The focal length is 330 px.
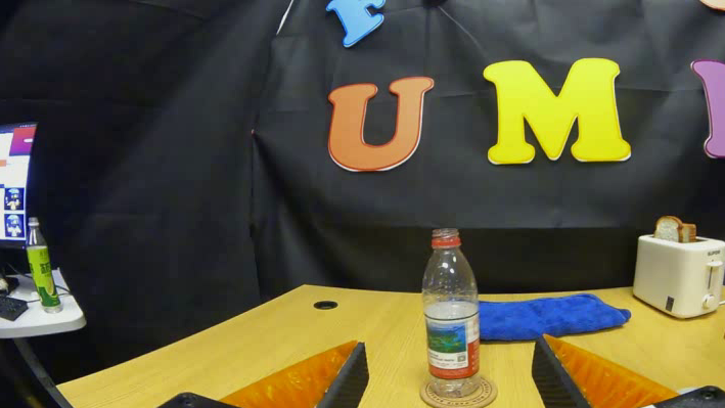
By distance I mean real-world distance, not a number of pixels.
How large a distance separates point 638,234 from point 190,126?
1189 millimetres

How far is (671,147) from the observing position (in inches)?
18.87

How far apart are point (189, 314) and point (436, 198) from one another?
0.752 metres

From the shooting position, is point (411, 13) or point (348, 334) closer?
point (348, 334)

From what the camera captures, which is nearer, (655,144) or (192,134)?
(655,144)

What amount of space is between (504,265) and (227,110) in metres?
0.898

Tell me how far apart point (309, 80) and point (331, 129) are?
0.742ft

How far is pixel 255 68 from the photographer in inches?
37.81

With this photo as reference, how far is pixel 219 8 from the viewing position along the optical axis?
85.0 cm

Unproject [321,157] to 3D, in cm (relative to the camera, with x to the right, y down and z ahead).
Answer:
(-10.9, -13.3, 83.7)

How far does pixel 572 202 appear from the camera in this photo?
57.8 cm

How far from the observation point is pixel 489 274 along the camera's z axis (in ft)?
2.127

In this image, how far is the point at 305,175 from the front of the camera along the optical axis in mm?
848

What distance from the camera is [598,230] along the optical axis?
0.557 meters

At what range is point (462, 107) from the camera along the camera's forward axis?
67.9 centimetres

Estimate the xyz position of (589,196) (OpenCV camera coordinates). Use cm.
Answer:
(47.0, -2.0, 56.4)

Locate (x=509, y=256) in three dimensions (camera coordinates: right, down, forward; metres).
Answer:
(0.307, 0.127, 0.630)

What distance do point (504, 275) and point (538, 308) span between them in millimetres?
153

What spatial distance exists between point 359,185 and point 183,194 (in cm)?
49.7

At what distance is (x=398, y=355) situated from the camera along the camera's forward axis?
41.8 centimetres

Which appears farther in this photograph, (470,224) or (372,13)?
(372,13)
